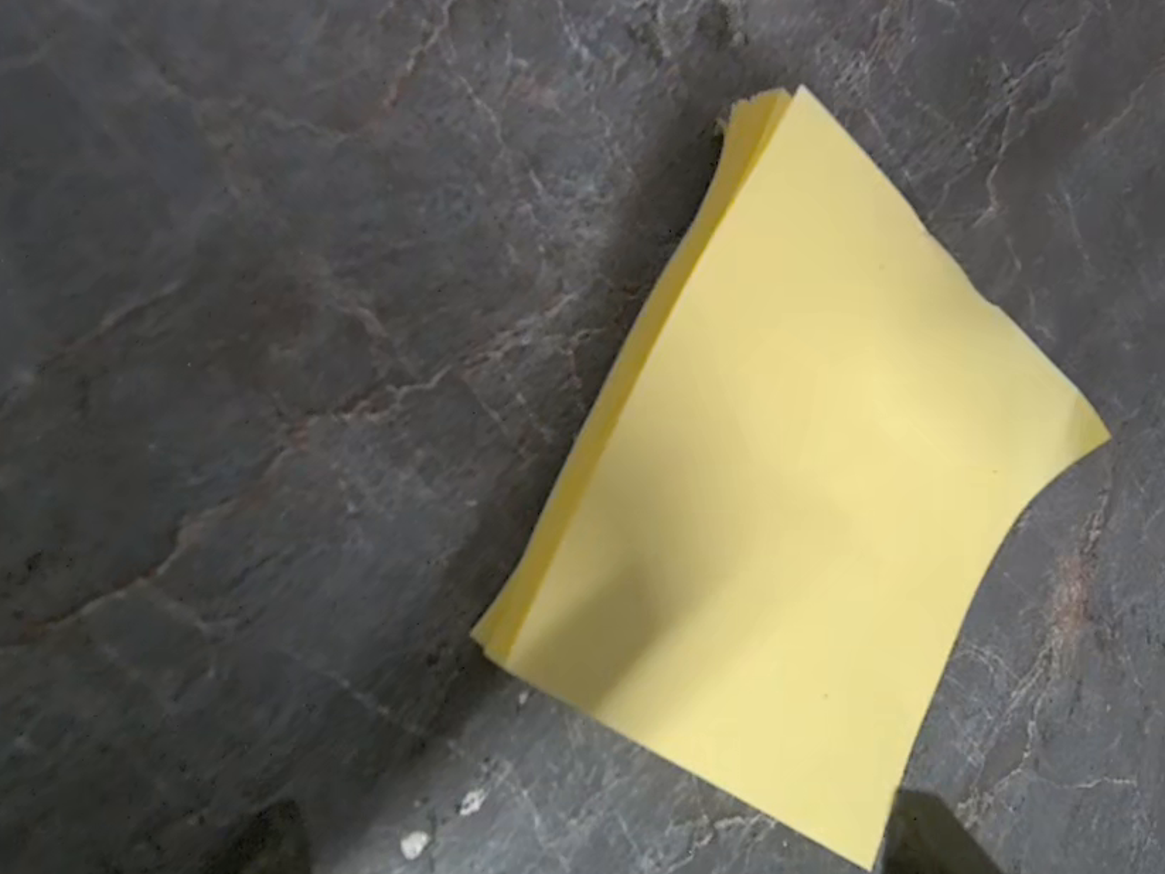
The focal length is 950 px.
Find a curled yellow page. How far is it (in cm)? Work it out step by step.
Position in the image: (833, 424)
Endpoints: (657, 752), (937, 242)
Apparent size = √((937 − 657)² + (752 − 242)²) = 582 px
Actual size ≈ 7.3 cm
Depth = focal length × actual size / apparent size = 950 × 7.3 / 582 = 11.9 cm
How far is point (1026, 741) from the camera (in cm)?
16.9
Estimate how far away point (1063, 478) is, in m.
0.178
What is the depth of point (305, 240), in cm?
9.7
